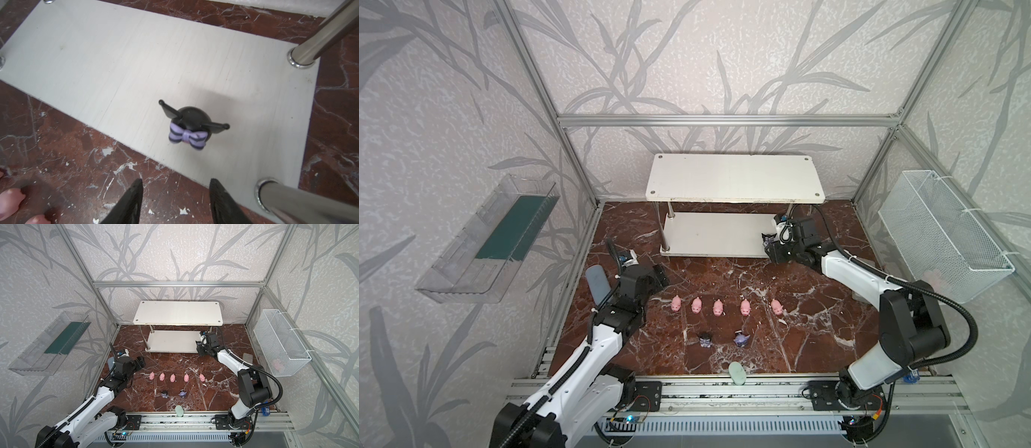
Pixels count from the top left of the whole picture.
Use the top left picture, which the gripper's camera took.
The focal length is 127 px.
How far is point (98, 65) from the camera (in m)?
0.20
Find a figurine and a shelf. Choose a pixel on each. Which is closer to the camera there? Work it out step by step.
Figurine: pixel (191, 126), depth ≈ 9.8 cm
Shelf: pixel (97, 58), depth ≈ 20.3 cm
Comparison: 9.8 < 20.3
Closer: figurine
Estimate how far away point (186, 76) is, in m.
0.17
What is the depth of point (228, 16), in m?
0.27
